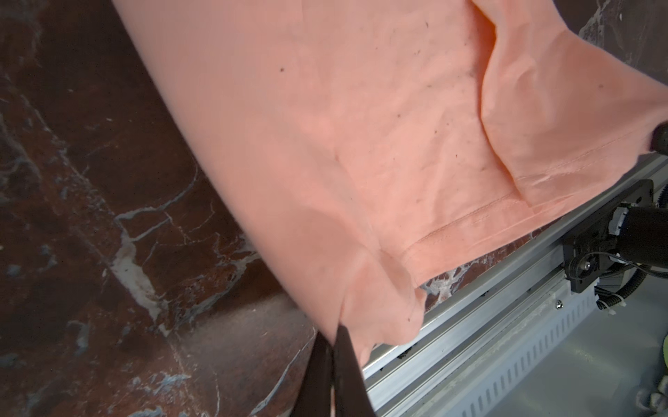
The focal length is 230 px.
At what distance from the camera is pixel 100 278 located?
0.113 metres

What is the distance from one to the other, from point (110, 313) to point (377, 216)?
152 mm

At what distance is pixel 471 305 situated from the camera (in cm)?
21.5

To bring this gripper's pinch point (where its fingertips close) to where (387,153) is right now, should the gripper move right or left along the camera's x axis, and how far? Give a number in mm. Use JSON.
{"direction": "right", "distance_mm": 37}

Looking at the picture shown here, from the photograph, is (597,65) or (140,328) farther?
(597,65)

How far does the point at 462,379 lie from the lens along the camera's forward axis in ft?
0.704

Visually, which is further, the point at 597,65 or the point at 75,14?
the point at 597,65

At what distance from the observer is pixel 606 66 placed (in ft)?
0.613

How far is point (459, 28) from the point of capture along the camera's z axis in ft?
0.562

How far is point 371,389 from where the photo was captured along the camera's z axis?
179 millimetres

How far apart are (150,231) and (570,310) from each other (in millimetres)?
417

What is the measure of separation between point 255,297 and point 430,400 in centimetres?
17.8

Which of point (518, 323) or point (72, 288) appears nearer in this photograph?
point (72, 288)

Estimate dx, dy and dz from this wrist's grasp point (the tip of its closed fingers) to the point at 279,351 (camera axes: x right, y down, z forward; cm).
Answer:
(-3.3, 3.5, 5.6)

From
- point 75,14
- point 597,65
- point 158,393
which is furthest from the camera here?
point 597,65

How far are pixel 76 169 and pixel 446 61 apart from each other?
22.3cm

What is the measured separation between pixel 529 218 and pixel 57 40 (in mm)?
313

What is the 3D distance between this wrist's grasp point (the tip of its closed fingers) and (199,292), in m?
0.081

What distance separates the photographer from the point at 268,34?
12.2 cm

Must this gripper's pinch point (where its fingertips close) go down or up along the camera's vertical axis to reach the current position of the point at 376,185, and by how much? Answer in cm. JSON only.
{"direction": "up", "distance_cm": 6.5}

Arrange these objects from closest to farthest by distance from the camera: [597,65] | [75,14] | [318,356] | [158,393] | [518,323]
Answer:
[318,356] → [75,14] → [158,393] → [597,65] → [518,323]

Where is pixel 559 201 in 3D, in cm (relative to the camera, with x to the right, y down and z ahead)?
(19.3, -0.5, 19.8)

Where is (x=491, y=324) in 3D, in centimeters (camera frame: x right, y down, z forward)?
(15.3, 10.6, 22.6)

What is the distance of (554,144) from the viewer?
192mm

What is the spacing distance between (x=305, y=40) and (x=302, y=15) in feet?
0.038

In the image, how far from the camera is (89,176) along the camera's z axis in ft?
0.353

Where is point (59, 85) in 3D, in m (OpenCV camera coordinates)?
(-0.118, -0.049, 0.101)
